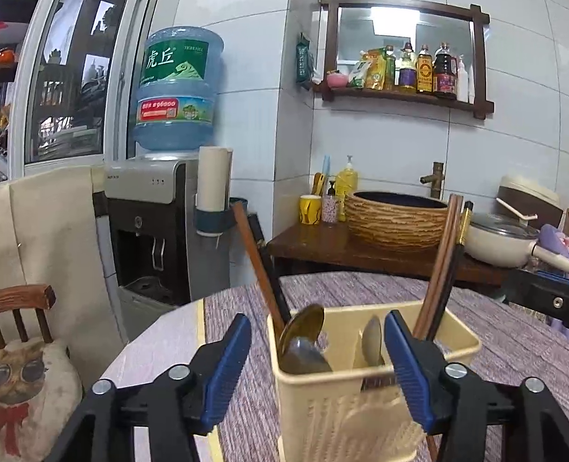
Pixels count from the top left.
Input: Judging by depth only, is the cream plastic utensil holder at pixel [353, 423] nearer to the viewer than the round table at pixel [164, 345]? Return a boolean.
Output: True
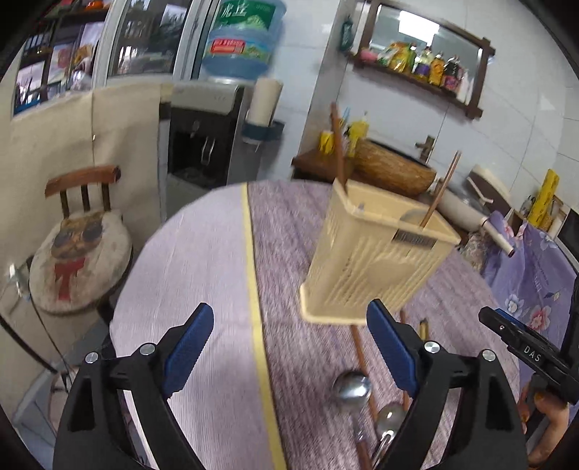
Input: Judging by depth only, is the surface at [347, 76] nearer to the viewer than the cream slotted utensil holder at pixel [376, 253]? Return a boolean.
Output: False
